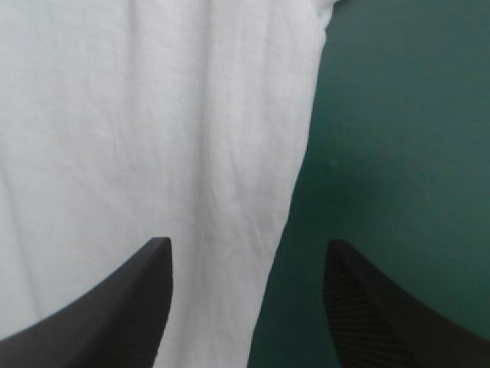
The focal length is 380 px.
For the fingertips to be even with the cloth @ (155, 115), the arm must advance 6cm.
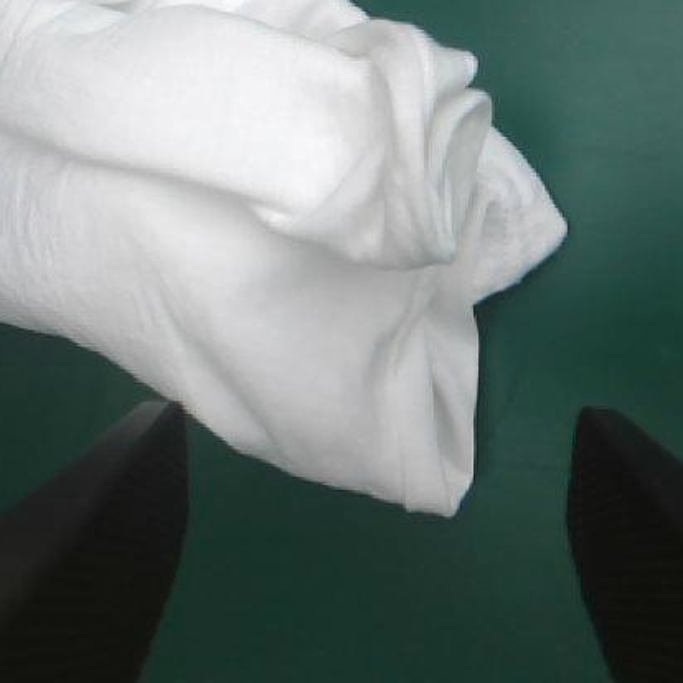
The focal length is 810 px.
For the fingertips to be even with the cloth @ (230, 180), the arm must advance 6cm.
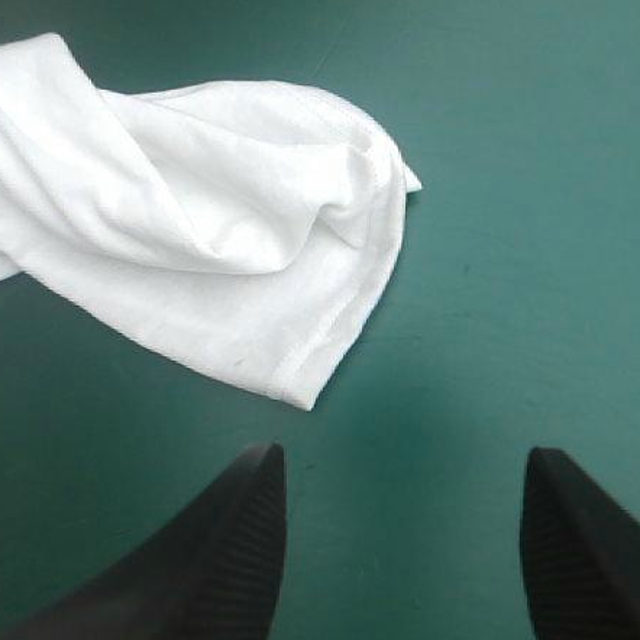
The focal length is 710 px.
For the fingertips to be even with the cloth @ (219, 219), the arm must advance 19cm.
